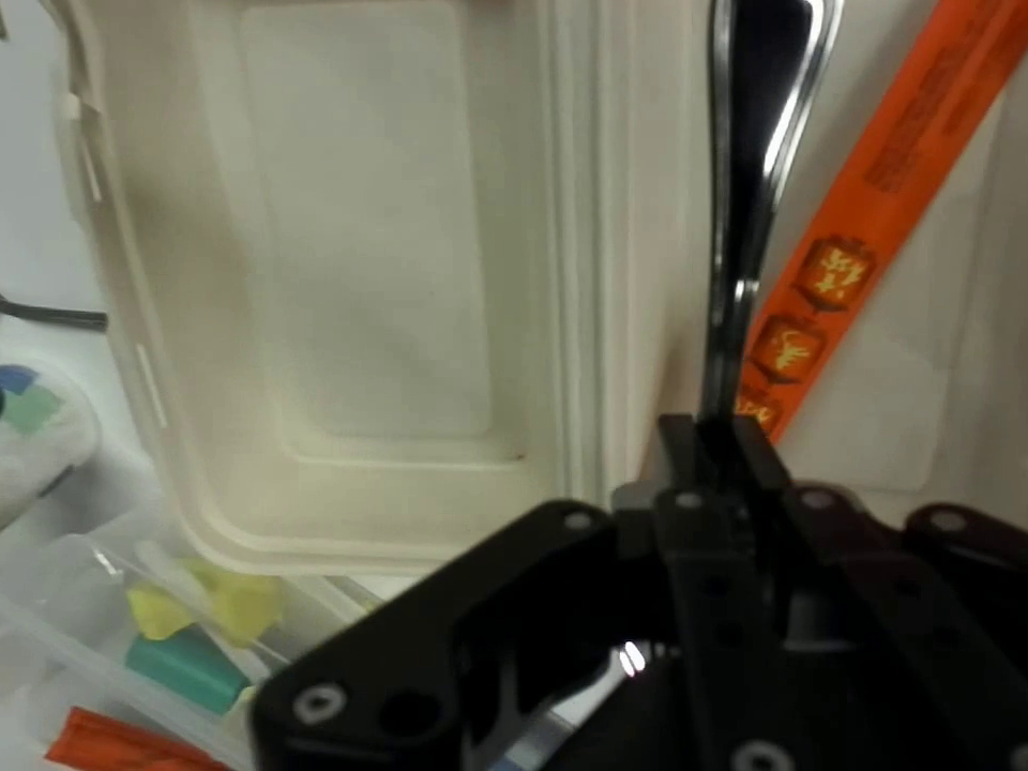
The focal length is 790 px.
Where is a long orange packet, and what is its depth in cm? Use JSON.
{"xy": [891, 182], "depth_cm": 22.5}
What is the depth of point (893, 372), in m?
0.261
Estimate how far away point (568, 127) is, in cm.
23.0
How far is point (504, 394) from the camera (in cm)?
31.4
